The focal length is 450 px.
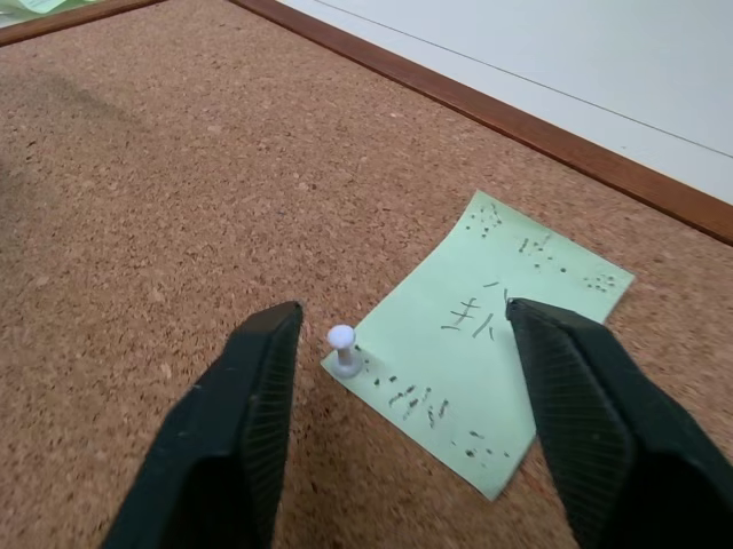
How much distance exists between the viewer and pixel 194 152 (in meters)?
0.171

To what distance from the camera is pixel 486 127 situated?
0.184 metres

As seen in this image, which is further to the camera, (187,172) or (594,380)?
(187,172)

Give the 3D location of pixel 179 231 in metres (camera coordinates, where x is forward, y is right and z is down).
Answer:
(0.144, -0.058, -0.014)

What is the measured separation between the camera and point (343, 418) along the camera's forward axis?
10.5 centimetres

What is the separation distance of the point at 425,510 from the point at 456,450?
1.5 centimetres

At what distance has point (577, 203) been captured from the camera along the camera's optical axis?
6.09 inches

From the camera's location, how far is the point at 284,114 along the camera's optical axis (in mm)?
189

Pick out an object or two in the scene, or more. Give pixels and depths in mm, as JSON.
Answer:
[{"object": "green note", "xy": [486, 342], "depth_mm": 118}]

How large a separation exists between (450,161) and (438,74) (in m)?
0.063

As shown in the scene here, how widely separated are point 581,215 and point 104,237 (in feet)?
0.510

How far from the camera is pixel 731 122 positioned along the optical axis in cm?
19.5

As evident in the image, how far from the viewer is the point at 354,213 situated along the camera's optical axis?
150mm

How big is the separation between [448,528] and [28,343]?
113mm

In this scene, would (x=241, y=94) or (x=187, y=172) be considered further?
(x=241, y=94)

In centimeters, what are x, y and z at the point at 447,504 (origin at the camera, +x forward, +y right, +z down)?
(9.3, 1.8, 4.8)

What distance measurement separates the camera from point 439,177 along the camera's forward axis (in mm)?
162
